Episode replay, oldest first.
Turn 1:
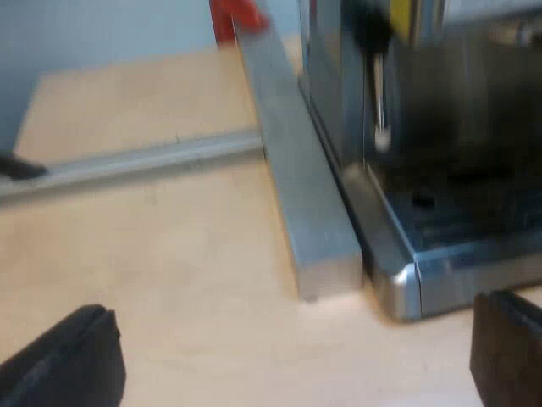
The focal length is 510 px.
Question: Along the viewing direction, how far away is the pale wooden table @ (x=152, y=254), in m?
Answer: The camera sees the pale wooden table @ (x=152, y=254) at a depth of 0.466 m.

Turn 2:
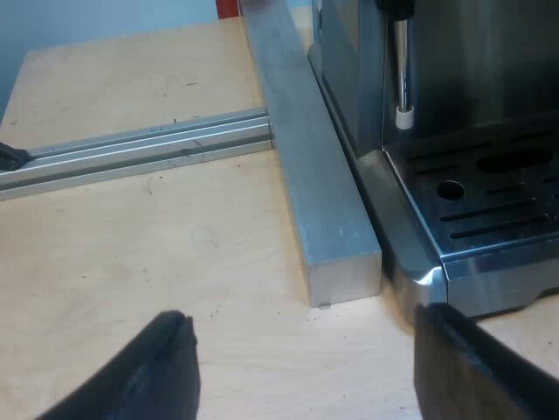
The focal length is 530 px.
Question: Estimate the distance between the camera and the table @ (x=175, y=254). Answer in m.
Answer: The camera is separated from the table @ (x=175, y=254) by 0.429 m.

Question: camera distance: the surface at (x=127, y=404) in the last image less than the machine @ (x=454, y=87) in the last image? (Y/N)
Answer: Y

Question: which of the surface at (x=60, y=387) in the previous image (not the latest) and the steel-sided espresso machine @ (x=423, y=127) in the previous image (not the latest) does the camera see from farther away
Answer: Of the surface at (x=60, y=387) in the previous image (not the latest) and the steel-sided espresso machine @ (x=423, y=127) in the previous image (not the latest), the one sitting further away is the steel-sided espresso machine @ (x=423, y=127) in the previous image (not the latest).

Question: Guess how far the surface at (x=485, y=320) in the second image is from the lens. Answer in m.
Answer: The surface at (x=485, y=320) in the second image has a depth from the camera of 0.363 m.

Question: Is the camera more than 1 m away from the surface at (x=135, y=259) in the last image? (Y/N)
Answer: N

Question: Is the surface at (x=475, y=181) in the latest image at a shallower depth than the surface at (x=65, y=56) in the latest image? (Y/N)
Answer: Y

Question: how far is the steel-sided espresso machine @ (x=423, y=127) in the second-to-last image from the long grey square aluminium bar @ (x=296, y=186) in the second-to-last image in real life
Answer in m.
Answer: The steel-sided espresso machine @ (x=423, y=127) in the second-to-last image lies at a distance from the long grey square aluminium bar @ (x=296, y=186) in the second-to-last image of about 0.117 m.

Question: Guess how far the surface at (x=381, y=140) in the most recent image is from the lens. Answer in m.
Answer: The surface at (x=381, y=140) in the most recent image sits 0.404 m from the camera.

